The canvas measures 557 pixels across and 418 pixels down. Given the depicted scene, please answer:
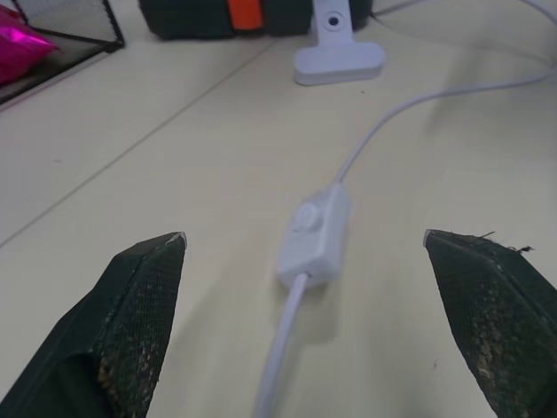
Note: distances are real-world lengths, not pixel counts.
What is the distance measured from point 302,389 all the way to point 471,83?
233 mm

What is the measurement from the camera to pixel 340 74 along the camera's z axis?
26.8cm

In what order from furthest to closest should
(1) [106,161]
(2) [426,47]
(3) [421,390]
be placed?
1. (2) [426,47]
2. (1) [106,161]
3. (3) [421,390]

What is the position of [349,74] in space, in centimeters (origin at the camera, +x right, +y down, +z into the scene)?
(5.4, -10.4, 26.8)

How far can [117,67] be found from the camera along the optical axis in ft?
1.135

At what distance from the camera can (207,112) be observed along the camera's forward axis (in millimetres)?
264

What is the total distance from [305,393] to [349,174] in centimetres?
11.5

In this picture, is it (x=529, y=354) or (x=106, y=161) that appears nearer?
(x=529, y=354)

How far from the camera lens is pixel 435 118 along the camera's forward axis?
220 millimetres

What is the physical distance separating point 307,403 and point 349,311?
3.8cm

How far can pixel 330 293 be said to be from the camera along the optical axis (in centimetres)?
14.4

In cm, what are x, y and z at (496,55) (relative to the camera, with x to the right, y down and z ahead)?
(16.8, -11.9, 26.7)

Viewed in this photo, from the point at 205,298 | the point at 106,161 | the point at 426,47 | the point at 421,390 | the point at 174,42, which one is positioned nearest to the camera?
the point at 421,390

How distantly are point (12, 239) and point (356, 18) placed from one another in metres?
0.327

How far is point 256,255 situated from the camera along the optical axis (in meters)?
0.163

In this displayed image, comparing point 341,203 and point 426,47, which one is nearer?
point 341,203

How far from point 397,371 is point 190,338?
78mm

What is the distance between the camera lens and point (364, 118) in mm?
231

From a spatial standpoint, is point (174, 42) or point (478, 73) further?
point (174, 42)

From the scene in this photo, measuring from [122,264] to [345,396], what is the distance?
0.285ft

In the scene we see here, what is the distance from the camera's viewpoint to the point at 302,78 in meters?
0.275

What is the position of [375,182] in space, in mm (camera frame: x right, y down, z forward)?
(52, -14, 186)

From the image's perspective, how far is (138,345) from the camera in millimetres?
68
